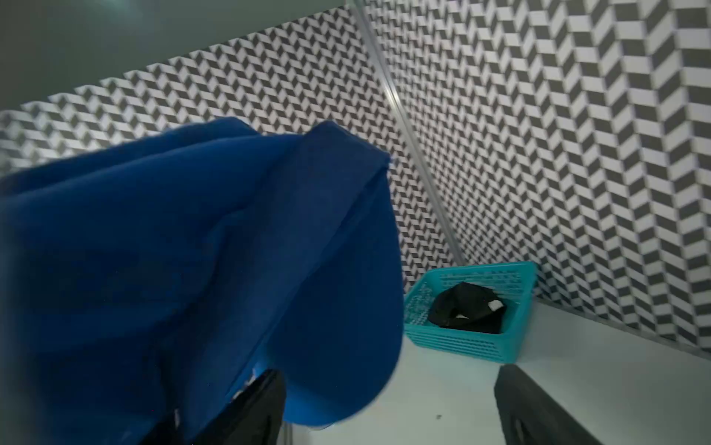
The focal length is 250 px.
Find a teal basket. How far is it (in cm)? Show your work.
Location: (509, 279)
Opposite edges: (458, 353), (475, 265)
Span in the image = sqrt((475 - 458)^2 + (353 - 265)^2) = 90 px
Physical span ≈ 23.2 cm
Depth = focal length * physical span / span in the image = 250 * 23.2 / 90 = 64.4 cm
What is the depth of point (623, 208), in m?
0.39
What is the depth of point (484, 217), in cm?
68.3
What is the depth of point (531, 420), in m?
0.06
